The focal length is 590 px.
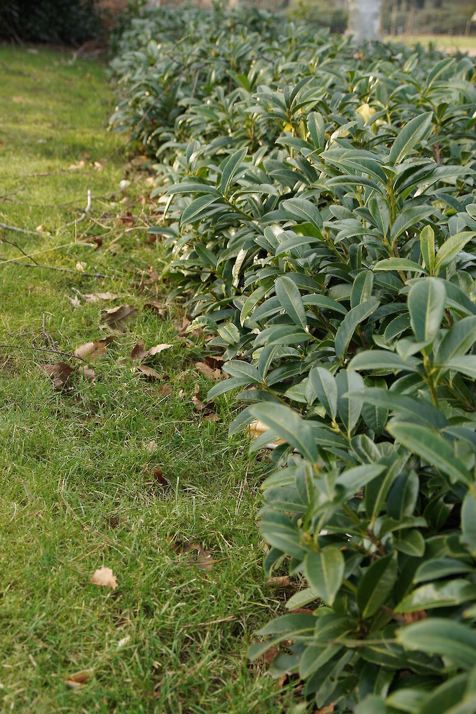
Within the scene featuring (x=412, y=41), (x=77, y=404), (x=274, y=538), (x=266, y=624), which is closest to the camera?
(x=274, y=538)

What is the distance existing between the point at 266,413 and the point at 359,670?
553 millimetres

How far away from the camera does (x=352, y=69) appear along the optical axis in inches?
137

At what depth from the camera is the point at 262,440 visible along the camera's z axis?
1562 mm

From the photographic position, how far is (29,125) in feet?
19.6

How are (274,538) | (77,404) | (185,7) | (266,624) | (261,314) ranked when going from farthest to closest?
(185,7) → (77,404) → (261,314) → (266,624) → (274,538)

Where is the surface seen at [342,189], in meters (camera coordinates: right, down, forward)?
(0.40, -0.63, 2.25)

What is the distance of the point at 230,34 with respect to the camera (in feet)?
18.3

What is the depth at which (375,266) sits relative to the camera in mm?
1609

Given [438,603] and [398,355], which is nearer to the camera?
[438,603]

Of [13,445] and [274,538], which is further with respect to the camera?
[13,445]

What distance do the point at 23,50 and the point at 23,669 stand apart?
1156 cm

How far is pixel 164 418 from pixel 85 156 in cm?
363

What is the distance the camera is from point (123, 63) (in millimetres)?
5605

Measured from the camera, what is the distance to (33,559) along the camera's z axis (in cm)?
166

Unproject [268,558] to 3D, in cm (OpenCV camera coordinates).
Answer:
(7, 46, 135)

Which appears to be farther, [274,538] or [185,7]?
[185,7]

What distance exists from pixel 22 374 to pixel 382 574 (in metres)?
1.75

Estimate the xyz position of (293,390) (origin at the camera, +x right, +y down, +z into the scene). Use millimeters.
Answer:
(168, 101, 1799)

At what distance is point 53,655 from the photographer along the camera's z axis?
1441 mm

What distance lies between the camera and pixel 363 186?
1960mm

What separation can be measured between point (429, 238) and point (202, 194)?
3.88ft

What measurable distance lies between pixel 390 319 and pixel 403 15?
62.5ft
